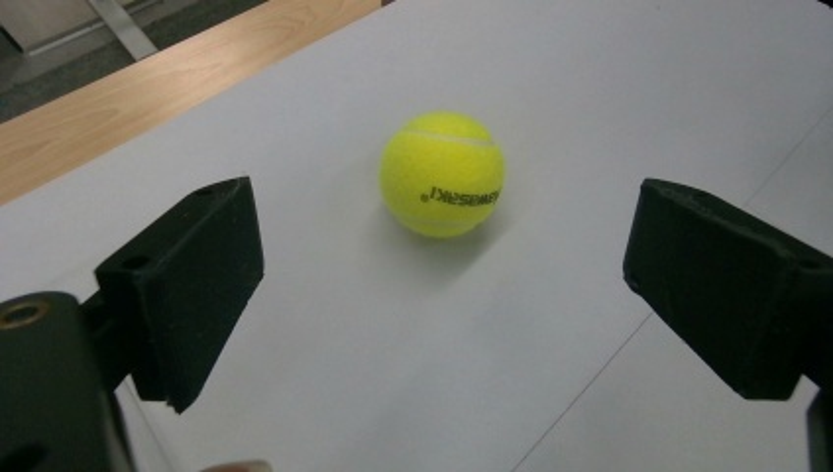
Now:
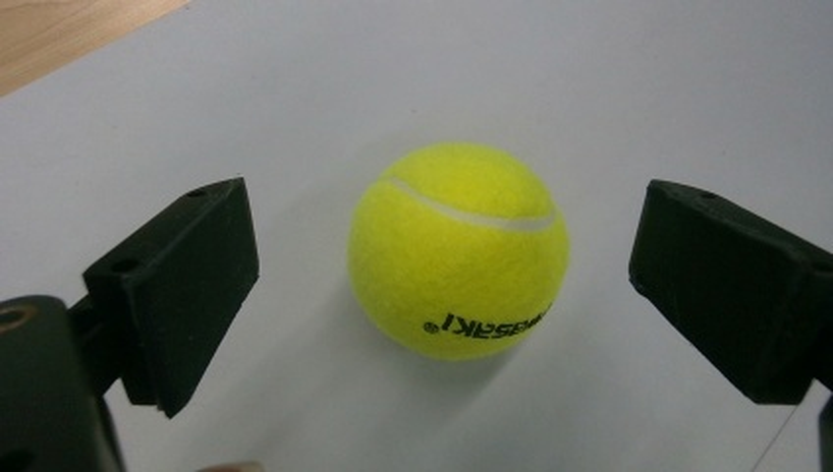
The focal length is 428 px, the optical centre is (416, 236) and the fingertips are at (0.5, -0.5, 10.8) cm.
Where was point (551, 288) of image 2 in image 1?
[491, 179]
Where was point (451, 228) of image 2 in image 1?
[432, 143]
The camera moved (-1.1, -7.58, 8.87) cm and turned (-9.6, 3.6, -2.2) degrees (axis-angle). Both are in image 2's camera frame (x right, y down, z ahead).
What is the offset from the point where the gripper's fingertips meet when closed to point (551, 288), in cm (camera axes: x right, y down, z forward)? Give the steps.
Match in image 1: (491, 179)
Lens distortion: small
Corrected for the turn = (491, 179) rotated by (9.6, -3.6, 2.2) degrees = (469, 107)
Disparity in y = 107 - 288 = -181 px
Pixels from centre = 107 - 236 = -129 px
Depth = (focal length * move down - pixels from centre * move ahead) / disparity = (428 * (-7.58) - (-129) * 8.87) / (-181) = (-3244.24 - (-1144.23)) / (-181) = -2100.01 / (-181) = 11.6 cm
Right of the camera = (x - centre x) * depth / focal length = (551 - 416) * 11.6 / 428 = 3.7 cm
Down from the camera = (y - centre y) * depth / focal length = (288 - 236) * 11.6 / 428 = 1.4 cm
Offset = (right, down, depth) - fingertips = (3.7, 1.4, 11.6) - (0.5, -0.5, 10.8) = (3.2, 1.9, 0.8) cm
Would the fingertips close on that exact spot? no
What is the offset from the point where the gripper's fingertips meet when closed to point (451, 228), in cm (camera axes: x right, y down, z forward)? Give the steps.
Match in image 1: (432, 143)
Lens distortion: small
Corrected for the turn = (432, 143) rotated by (9.6, -3.6, 2.2) degrees = (410, 65)
Disparity in y = 65 - 228 = -163 px
Pixels from centre = 65 - 236 = -171 px
Depth = (focal length * move down - pixels from centre * move ahead) / disparity = (428 * (-7.58) - (-171) * 8.87) / (-163) = (-3244.24 - (-1516.77)) / (-163) = -1727.47 / (-163) = 10.6 cm
Right of the camera = (x - centre x) * depth / focal length = (451 - 416) * 10.6 / 428 = 0.9 cm
Down from the camera = (y - centre y) * depth / focal length = (228 - 236) * 10.6 / 428 = -0.2 cm
Offset = (right, down, depth) - fingertips = (0.9, -0.2, 10.6) - (0.5, -0.5, 10.8) = (0.4, 0.3, -0.2) cm
Would the fingertips close on that exact spot? yes
